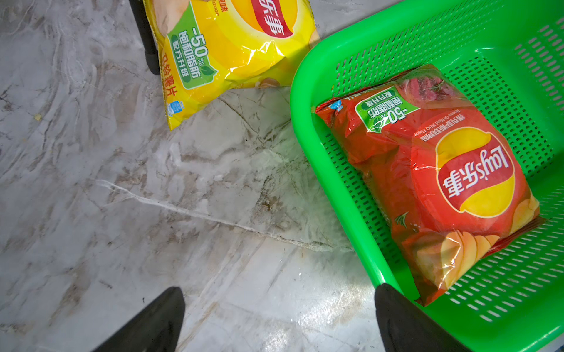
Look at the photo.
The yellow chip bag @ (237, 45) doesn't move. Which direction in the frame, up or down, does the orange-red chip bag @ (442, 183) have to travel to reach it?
Up
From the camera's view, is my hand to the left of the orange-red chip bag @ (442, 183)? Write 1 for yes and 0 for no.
1
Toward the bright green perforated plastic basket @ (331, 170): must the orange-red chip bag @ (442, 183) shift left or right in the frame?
Left
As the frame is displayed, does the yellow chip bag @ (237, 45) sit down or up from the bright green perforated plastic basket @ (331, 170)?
Up
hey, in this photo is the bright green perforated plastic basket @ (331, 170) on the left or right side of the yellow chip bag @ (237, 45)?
Right
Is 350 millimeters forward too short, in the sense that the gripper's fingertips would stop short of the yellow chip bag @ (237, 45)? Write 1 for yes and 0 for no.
0
